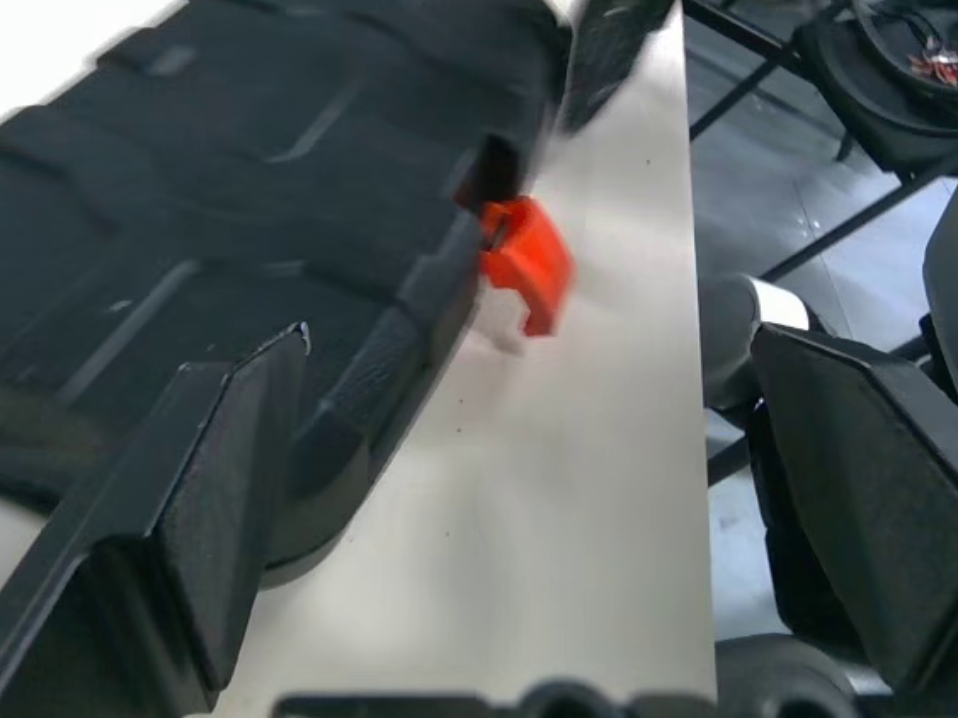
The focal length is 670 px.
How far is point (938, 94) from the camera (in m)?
1.12
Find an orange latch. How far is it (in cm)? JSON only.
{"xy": [528, 259], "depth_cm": 19.8}
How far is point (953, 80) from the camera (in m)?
1.15
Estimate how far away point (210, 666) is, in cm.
6.7
